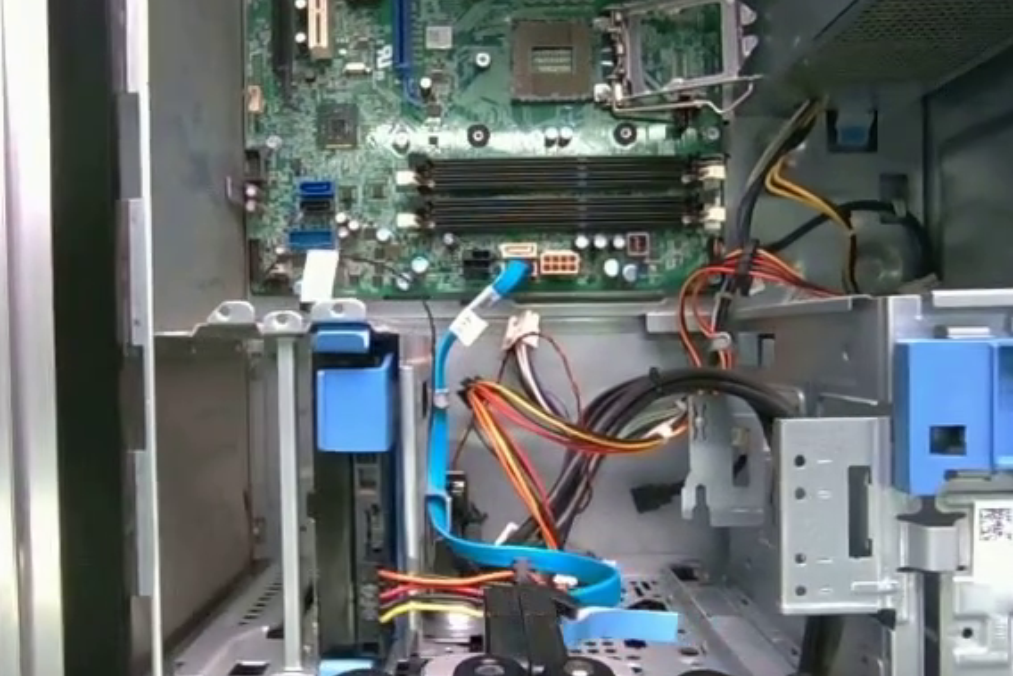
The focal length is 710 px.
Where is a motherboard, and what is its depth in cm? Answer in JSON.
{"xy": [487, 88], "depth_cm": 36.1}
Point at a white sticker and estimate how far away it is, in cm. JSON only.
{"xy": [318, 284], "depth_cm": 30.2}
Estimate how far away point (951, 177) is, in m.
0.347
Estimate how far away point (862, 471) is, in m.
0.215
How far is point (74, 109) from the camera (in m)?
0.206
